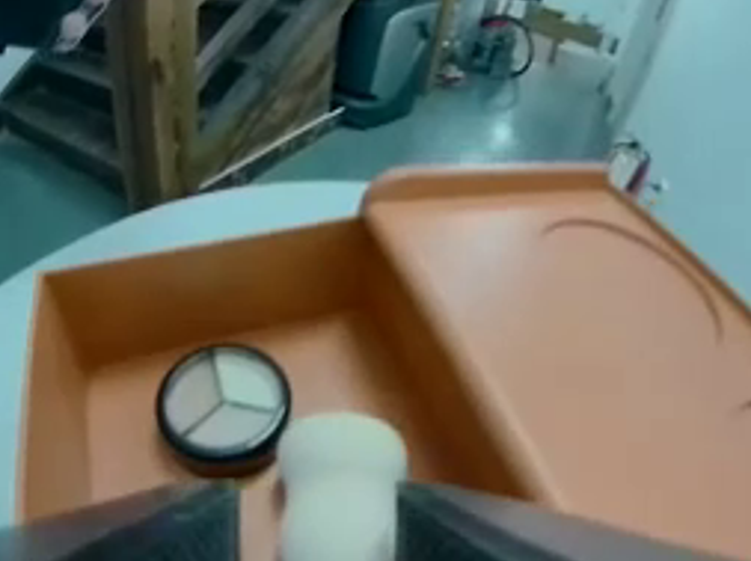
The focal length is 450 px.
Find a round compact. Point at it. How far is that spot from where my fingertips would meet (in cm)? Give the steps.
Where the fingertips would meet: at (295, 470), depth: about 10.7 cm
Round compact: at (224, 411), depth: about 15.3 cm
Ahead = object depth - fingertip depth = 15.3 - 10.7 = 4.6 cm
Right of the fingertips: about -2.9 cm
Down from the fingertips: about 0.1 cm
Distance = sqrt(ahead^2 + right^2 + down^2) = sqrt(4.6^2 + (-2.9)^2 + 0.1^2) = 5.4 cm
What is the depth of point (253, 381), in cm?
16.4
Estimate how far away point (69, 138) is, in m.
1.58
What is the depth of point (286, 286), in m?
0.19
